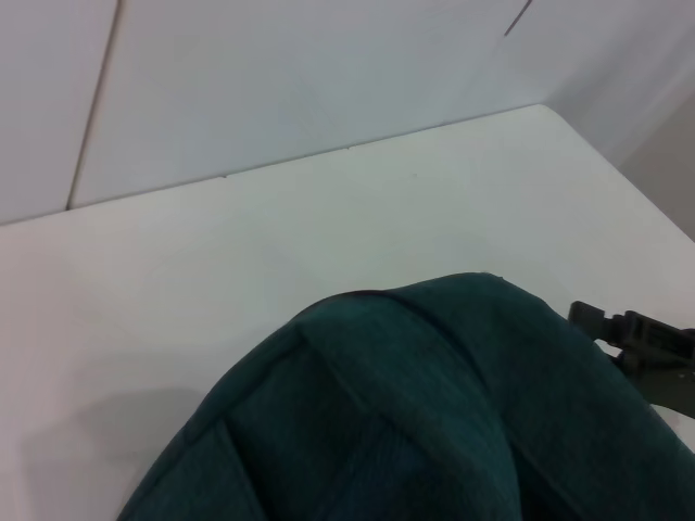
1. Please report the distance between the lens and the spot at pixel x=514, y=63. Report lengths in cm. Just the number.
65.2
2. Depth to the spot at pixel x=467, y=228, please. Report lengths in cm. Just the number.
57.5
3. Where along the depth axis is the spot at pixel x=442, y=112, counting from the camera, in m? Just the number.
0.640
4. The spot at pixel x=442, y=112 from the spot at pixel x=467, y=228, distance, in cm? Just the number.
13.3
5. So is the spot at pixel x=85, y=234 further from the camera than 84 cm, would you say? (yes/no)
no
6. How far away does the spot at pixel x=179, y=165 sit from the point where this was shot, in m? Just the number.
0.426
